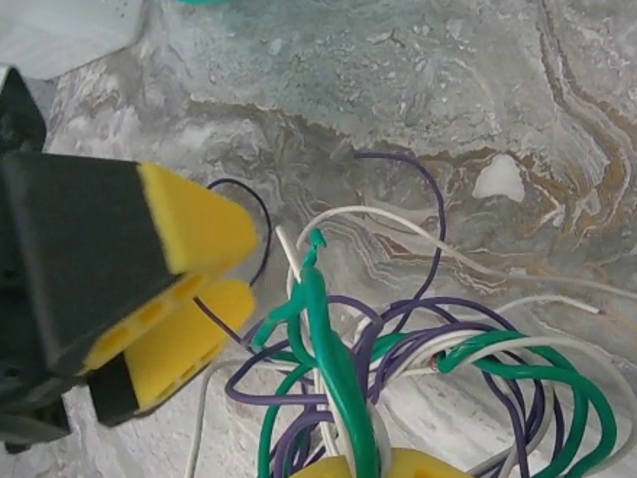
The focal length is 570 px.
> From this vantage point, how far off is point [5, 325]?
approx. 14.7 cm
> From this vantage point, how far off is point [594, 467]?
approx. 15.6 cm
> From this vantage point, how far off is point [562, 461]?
approx. 14.3 cm
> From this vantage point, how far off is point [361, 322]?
approx. 23.6 cm
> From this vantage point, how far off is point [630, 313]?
approx. 16.3 cm
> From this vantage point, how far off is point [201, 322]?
approx. 23.7 cm
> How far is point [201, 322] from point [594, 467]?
approx. 15.6 cm
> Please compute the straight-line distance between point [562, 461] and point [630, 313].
approx. 5.1 cm
